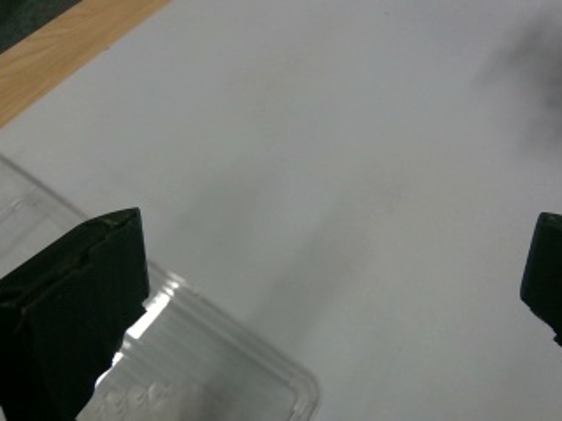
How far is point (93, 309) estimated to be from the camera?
0.230ft

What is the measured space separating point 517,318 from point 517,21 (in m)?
0.325

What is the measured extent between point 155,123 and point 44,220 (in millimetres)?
111

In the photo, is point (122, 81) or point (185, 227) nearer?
point (185, 227)

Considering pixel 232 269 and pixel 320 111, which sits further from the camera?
pixel 320 111

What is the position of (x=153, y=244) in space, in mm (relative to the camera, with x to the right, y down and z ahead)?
(-91, 24, 276)

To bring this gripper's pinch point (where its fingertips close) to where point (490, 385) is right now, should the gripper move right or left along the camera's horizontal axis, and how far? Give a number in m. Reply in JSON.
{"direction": "right", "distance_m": 0.123}

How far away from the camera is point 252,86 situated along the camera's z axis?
1.128 feet

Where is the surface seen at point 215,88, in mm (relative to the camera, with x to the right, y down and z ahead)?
(-58, -108, 341)

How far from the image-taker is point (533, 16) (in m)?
0.402

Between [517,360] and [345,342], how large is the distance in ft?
0.387

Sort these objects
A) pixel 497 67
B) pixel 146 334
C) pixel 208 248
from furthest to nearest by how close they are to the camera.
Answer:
pixel 497 67, pixel 208 248, pixel 146 334

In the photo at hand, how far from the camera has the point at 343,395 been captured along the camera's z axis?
0.237 meters

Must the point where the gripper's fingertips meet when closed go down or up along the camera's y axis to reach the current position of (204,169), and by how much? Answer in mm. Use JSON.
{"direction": "up", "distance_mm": 40}

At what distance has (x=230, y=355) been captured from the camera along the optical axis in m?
0.245

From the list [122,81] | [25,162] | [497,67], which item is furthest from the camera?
[497,67]

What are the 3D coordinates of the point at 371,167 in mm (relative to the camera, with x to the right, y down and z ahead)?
(75, -35, 311)

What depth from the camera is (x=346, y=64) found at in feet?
1.183

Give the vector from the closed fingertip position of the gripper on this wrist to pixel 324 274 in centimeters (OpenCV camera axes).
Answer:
(1.6, 3.8, 15.8)

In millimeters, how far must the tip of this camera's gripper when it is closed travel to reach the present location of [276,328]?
159

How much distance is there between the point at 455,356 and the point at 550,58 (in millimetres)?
326

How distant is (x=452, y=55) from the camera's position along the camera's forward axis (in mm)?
372

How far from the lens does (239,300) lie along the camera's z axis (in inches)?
10.27

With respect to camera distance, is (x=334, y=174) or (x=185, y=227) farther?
(x=334, y=174)

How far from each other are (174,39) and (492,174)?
0.312 metres

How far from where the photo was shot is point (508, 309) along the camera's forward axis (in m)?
0.264

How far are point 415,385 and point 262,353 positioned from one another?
0.330 feet
